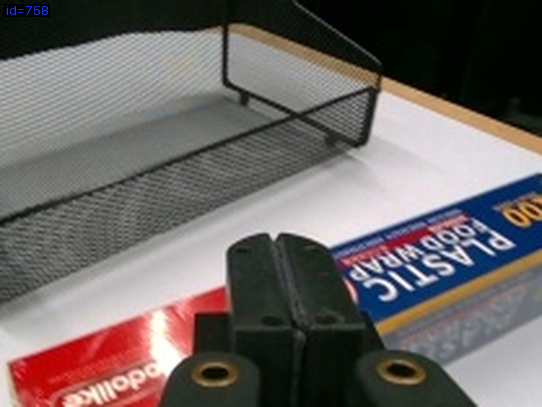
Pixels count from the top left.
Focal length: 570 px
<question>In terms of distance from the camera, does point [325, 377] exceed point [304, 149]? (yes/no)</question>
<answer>No.</answer>
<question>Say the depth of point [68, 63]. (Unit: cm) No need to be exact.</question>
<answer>44 cm.</answer>
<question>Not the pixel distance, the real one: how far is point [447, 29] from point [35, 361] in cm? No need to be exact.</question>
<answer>163 cm.</answer>
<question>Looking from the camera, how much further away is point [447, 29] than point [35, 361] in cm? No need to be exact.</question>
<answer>143 cm.</answer>
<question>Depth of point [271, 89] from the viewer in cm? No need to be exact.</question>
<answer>50 cm.</answer>
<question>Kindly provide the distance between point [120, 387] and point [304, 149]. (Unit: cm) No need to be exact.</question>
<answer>24 cm.</answer>
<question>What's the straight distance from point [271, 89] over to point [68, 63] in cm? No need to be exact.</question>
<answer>17 cm.</answer>
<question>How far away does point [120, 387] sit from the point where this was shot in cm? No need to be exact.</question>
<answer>19 cm.</answer>
